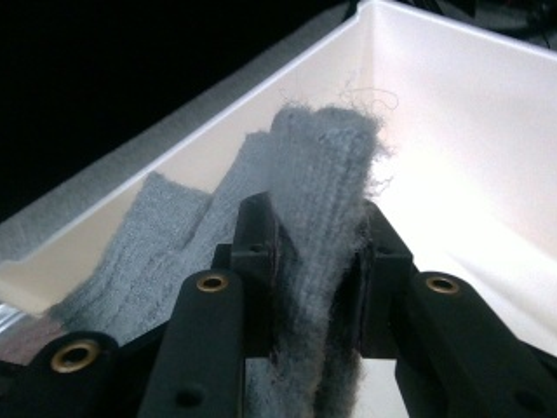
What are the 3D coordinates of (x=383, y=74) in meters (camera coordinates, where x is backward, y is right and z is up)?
(-0.282, 0.078, 0.100)

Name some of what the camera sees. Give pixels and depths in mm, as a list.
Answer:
- grey knit (321,175): 86 mm

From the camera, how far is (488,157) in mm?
257

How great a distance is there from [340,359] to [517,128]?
0.669 feet

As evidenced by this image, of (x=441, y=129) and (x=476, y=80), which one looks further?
(x=441, y=129)

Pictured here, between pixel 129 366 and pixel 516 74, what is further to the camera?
pixel 516 74

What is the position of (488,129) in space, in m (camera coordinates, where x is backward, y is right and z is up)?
(-0.243, 0.133, 0.050)

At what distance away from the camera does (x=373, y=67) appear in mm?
284

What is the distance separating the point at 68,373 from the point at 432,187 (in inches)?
12.32

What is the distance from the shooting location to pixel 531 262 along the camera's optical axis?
0.889 feet

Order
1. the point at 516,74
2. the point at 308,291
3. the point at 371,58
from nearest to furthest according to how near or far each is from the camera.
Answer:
1. the point at 308,291
2. the point at 516,74
3. the point at 371,58

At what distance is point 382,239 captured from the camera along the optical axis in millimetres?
82

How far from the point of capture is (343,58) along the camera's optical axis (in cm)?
26.4

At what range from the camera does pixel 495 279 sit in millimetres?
270

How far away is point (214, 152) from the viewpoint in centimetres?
23.4

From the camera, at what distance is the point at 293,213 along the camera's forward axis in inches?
3.65

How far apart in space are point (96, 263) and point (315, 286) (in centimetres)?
17.7
